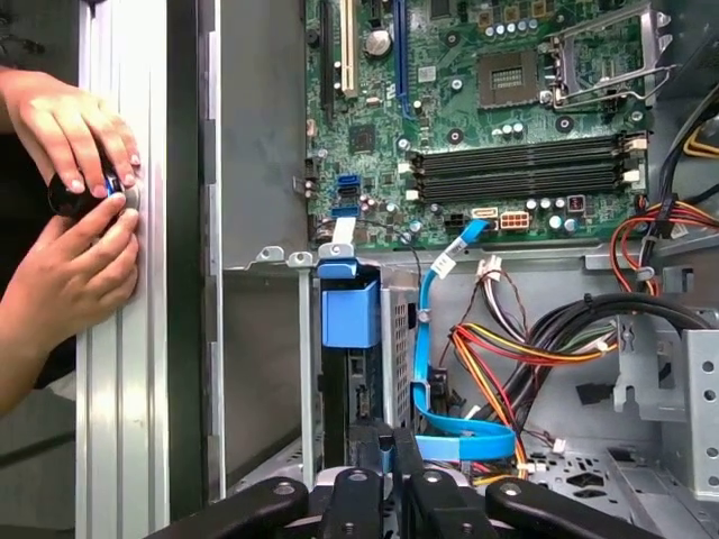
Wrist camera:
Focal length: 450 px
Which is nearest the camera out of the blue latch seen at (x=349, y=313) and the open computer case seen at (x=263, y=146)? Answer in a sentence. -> The closer one is the blue latch.
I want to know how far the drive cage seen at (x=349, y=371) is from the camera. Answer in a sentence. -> It's about 207 mm away.
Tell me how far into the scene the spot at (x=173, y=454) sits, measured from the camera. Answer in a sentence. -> It's roughly 211 mm from the lens.
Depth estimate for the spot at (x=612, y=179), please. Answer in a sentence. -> I'd estimate 291 mm.
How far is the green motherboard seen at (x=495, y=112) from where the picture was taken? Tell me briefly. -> Roughly 322 mm.
